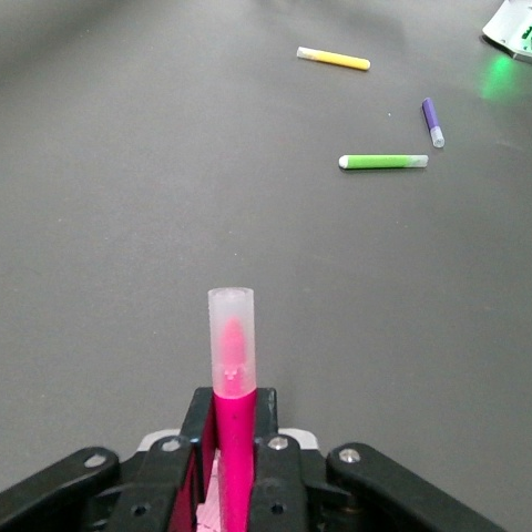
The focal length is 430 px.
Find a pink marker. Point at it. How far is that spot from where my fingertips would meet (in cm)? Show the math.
Where the fingertips would meet: pixel (236, 433), depth ≈ 16.4 cm
Pink marker: pixel (229, 304), depth ≈ 13.6 cm
Forward = object depth − fingertip depth = 13.6 − 16.4 = -2.8 cm
Right of the fingertips ≈ 0.0 cm
Down from the fingertips ≈ -5.2 cm
Distance = √(forward² + right² + down²) = √((-2.8)² + 0.0² + (-5.2)²) = 5.9 cm
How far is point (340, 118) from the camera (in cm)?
61.2
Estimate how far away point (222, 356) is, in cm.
13.9
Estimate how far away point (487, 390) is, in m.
0.355
